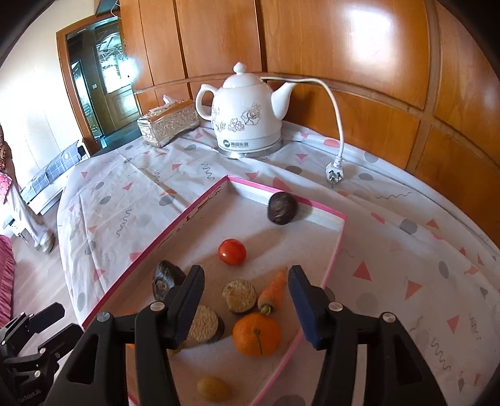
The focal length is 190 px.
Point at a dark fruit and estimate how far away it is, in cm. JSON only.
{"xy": [282, 208], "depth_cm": 22.8}
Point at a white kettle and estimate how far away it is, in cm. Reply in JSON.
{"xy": [247, 116], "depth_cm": 31.6}
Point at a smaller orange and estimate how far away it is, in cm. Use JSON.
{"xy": [256, 334], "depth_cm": 12.9}
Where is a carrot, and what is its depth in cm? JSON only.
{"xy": [273, 290], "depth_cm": 16.4}
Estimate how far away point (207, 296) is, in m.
0.19
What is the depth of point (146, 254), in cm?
20.4
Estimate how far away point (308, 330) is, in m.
0.07
